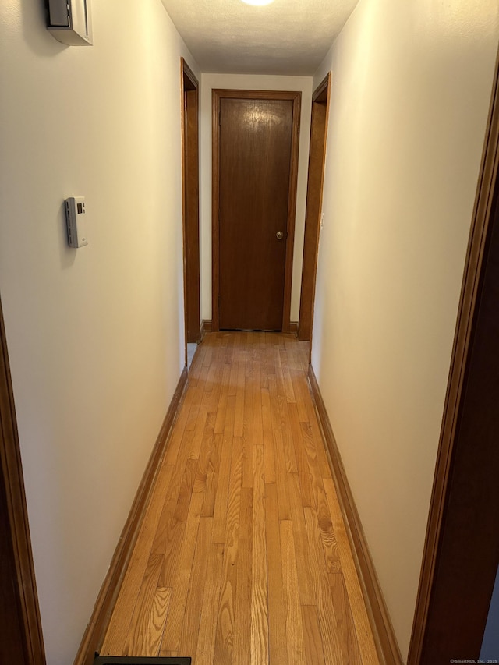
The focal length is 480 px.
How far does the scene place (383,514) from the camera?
1631mm

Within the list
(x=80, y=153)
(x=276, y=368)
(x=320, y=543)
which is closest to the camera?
(x=80, y=153)

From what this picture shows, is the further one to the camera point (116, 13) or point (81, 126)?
point (116, 13)

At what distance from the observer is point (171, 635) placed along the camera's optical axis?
157cm

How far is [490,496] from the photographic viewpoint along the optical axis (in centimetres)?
113

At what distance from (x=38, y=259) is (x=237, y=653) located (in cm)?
134

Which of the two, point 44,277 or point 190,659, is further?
point 190,659

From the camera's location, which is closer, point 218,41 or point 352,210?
point 352,210

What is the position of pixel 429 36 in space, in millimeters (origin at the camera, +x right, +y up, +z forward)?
(498, 818, 1316)

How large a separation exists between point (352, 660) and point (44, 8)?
196cm

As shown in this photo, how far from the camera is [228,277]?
15.0ft

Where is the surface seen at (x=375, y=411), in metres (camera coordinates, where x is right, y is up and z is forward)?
(0.47, -0.29, 1.76)

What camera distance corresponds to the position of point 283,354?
4.16 meters

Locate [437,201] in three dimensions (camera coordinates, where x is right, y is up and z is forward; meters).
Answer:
(0.49, 0.34, 1.23)

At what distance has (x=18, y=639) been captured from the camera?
1030mm

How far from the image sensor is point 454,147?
1.14 meters

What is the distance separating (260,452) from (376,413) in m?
1.07

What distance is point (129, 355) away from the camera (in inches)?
75.3

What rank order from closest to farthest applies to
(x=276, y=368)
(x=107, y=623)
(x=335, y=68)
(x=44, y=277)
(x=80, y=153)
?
(x=44, y=277), (x=80, y=153), (x=107, y=623), (x=335, y=68), (x=276, y=368)

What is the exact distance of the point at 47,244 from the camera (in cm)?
112

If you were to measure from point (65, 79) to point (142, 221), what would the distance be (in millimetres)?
906

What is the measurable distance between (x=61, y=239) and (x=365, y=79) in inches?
63.4

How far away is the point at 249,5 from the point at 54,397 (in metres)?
2.15
